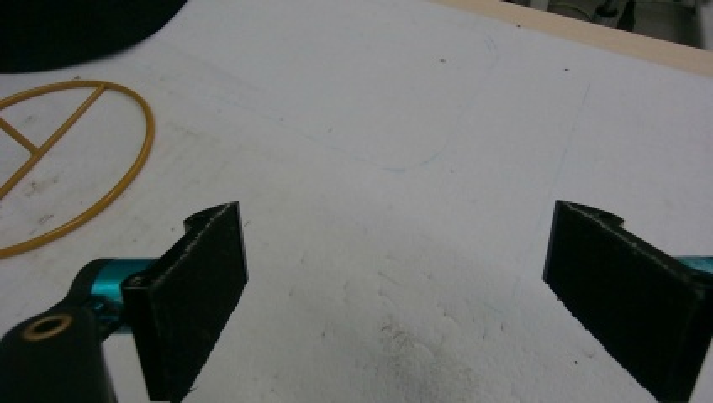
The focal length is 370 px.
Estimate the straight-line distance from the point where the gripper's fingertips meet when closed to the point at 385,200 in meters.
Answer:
0.11

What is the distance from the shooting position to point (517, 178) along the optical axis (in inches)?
9.02

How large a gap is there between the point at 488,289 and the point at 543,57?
213mm

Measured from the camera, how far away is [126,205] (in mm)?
227

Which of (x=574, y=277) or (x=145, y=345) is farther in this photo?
(x=574, y=277)

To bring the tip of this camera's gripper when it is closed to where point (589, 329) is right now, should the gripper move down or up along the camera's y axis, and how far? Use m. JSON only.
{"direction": "down", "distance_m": 0.023}

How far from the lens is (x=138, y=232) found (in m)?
0.22

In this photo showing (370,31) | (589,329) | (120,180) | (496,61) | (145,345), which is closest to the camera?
(145,345)

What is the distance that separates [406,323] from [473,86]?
19.0 centimetres

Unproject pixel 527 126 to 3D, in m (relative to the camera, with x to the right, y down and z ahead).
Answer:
(0.120, -0.052, 0.254)

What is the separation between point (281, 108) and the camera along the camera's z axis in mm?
272

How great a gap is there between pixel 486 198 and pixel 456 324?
0.08 meters

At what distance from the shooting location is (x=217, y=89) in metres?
0.29

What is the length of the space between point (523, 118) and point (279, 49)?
206 mm

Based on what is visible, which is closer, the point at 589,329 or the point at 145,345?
the point at 145,345

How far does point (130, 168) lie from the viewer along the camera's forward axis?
0.24 meters

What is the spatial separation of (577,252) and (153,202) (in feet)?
0.75

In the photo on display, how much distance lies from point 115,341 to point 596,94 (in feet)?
1.14

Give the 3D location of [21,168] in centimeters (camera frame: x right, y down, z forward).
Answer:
(-22.3, -2.2, 24.2)

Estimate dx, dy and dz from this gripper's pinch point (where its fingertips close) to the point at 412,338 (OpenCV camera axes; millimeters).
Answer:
(19, 60, 65)

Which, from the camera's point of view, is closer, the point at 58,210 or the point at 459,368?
the point at 459,368

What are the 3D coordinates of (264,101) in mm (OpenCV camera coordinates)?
(-69, -76, 277)

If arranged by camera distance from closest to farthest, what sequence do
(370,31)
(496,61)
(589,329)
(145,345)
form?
(145,345)
(589,329)
(496,61)
(370,31)

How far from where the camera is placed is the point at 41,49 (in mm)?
322

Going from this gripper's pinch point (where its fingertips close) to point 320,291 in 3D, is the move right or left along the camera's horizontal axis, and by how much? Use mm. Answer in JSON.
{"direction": "left", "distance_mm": 27}

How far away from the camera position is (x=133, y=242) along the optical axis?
212 mm

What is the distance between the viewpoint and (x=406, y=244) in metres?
0.21
